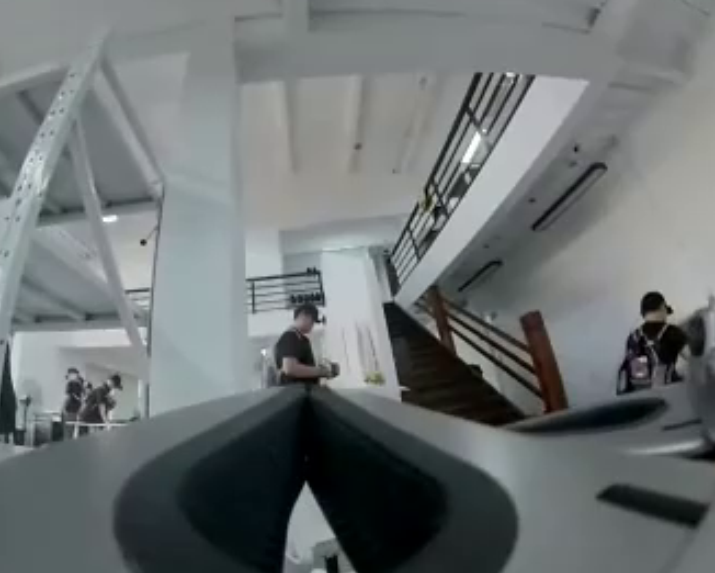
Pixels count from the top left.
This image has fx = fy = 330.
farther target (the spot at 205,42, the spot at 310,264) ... The spot at 310,264.
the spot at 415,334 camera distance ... 5.03 m.
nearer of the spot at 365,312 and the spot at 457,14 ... The spot at 457,14.
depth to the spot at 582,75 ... 1.73 m.
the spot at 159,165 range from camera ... 0.89 m.
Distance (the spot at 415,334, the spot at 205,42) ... 4.57 m.
